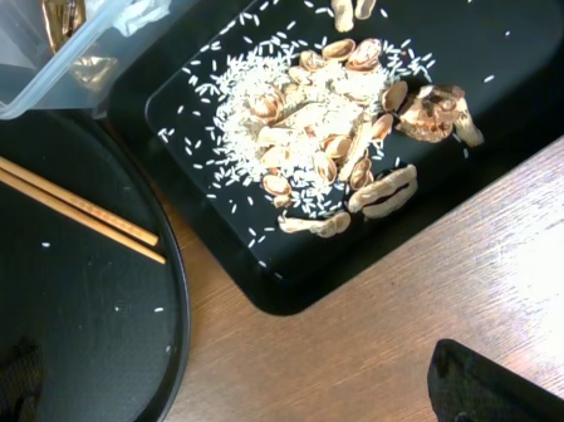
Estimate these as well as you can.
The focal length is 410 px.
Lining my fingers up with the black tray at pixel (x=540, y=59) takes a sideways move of 0.185 m right.
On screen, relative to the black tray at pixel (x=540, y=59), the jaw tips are lower.
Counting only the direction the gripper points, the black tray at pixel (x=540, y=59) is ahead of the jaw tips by 0.191 m.
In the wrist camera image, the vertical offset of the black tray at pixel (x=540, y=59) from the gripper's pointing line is 0.052 m up.
